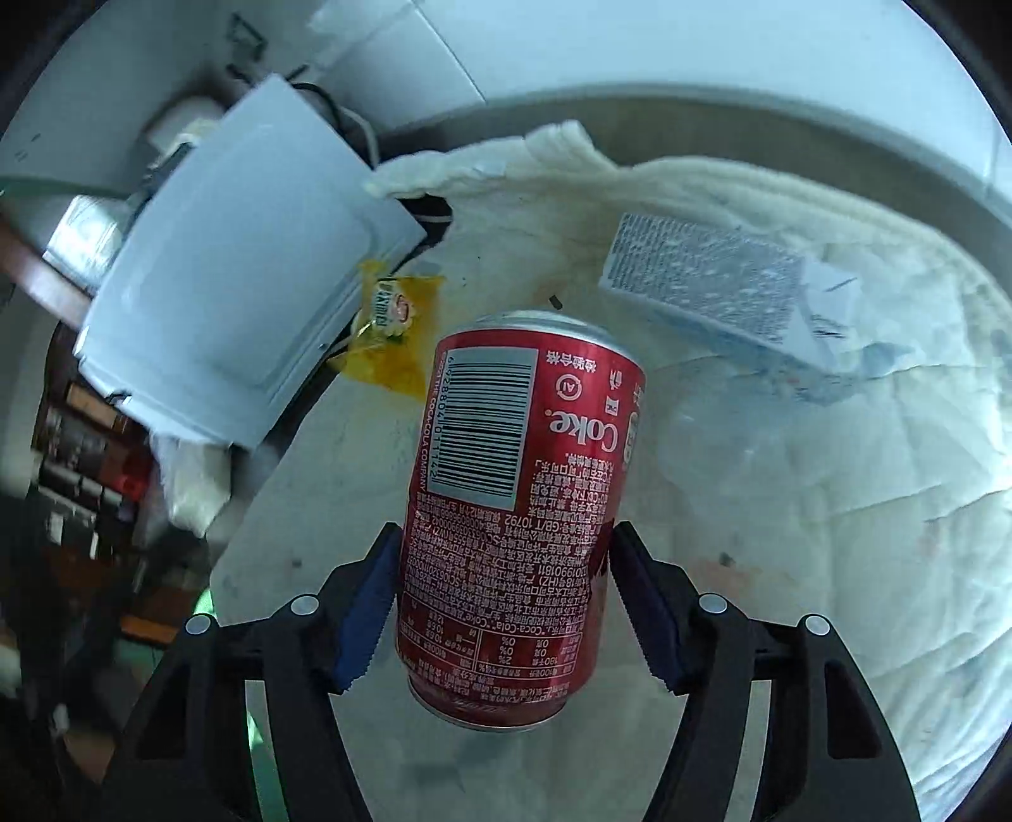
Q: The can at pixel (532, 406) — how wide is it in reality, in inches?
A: 2.1
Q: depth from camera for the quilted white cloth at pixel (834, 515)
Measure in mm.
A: 123
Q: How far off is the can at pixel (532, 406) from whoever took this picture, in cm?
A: 8.8
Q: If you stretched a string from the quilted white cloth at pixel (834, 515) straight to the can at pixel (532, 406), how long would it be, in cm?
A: 14.9
